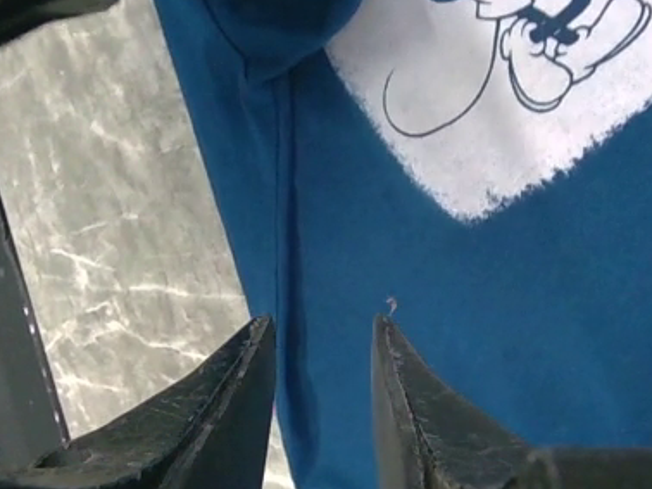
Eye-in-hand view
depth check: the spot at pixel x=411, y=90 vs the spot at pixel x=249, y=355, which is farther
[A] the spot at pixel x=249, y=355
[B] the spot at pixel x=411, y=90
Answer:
B
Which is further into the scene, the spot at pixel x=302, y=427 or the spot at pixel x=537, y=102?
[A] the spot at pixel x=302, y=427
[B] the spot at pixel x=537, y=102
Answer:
A
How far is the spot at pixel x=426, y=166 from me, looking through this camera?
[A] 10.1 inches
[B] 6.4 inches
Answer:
A
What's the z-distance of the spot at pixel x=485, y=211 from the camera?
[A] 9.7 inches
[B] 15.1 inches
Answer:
A
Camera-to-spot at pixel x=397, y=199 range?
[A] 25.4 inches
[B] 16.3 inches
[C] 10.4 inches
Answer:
C
